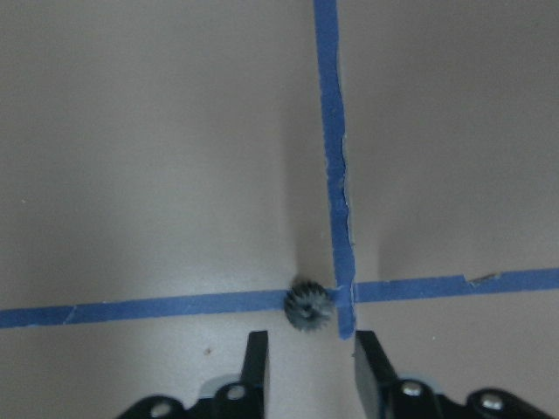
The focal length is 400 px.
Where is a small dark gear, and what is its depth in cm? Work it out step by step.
Location: (307, 303)
Opposite edges: (291, 289), (325, 323)
Size in pixels = √((325 - 291)² + (323 - 289)²) = 48 px
Physical size ≈ 2.3 cm
Depth = focal length × physical size / size in pixels = 400 × 2.3 / 48 = 19.2 cm
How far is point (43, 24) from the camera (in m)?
0.18
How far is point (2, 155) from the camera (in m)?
0.19
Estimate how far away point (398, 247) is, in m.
0.19
